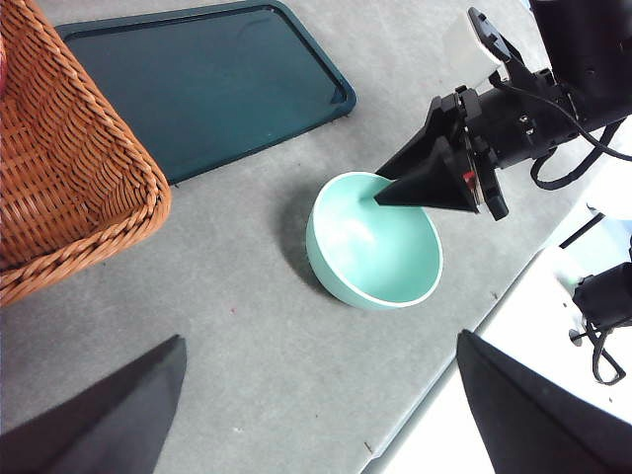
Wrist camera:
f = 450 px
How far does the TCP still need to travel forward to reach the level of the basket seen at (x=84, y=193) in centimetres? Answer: 19.3
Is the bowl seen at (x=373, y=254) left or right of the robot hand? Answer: right
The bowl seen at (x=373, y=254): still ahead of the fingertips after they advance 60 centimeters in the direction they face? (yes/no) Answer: No.
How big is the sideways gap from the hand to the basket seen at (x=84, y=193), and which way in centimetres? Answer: left by 16.4
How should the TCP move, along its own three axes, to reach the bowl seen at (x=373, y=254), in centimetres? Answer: right by 4.6 / down by 8.9 / forward by 28.0
